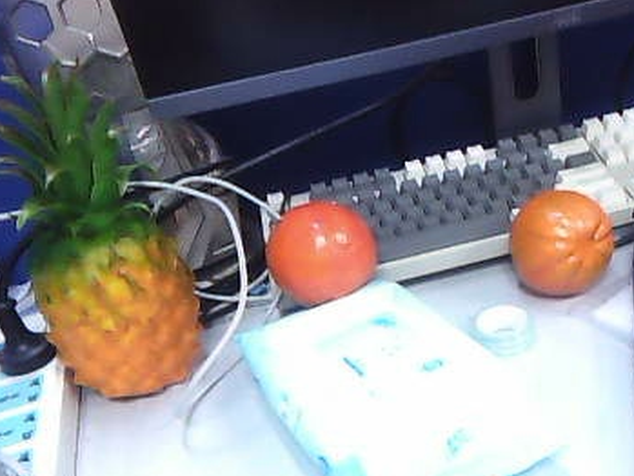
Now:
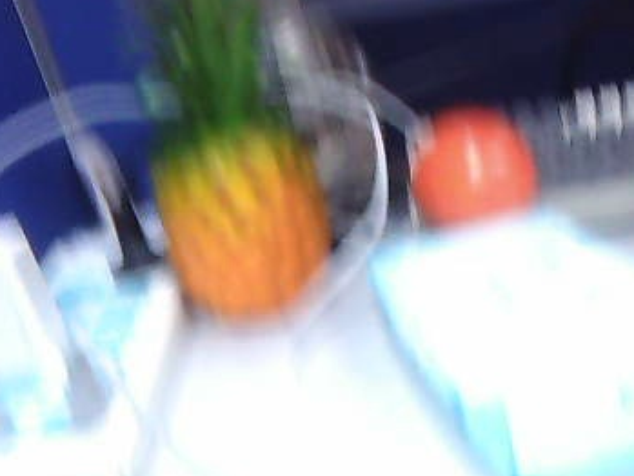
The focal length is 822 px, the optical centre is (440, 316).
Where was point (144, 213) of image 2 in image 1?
[23, 306]
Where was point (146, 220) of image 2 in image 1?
[26, 313]
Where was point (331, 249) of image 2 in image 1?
[202, 325]
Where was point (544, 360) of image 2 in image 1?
[389, 421]
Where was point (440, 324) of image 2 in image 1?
[304, 395]
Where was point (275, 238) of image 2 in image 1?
[151, 326]
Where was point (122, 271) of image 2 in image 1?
[10, 365]
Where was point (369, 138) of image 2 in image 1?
[225, 218]
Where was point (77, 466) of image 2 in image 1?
out of view
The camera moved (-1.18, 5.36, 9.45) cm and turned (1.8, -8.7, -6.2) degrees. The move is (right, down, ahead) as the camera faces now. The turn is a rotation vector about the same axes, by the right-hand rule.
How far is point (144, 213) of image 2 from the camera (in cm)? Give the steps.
Match in image 1: (23, 306)
Lens distortion: small
With the camera's turn undone = (23, 306) rotated by (-1.8, 8.7, 6.2) degrees = (172, 296)
Disparity in y = 296 - 213 = 83 px
Pixels from centre = 296 - 316 = -20 px
Depth = (focal length * move down - pixels from centre * move ahead) / disparity = (822 * 5.36 - (-20) * 9.45) / 83 = (4405.92 - (-189)) / 83 = 4594.92 / 83 = 55.4 cm
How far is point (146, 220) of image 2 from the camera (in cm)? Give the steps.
Match in image 1: (26, 313)
Lens distortion: small
With the camera's turn undone = (26, 313) rotated by (-1.8, 8.7, 6.2) degrees = (174, 303)
Disparity in y = 303 - 220 = 83 px
Pixels from centre = 303 - 316 = -13 px
Depth = (focal length * move down - pixels from centre * move ahead) / disparity = (822 * 5.36 - (-13) * 9.45) / 83 = (4405.92 - (-122.85)) / 83 = 4528.77 / 83 = 54.6 cm
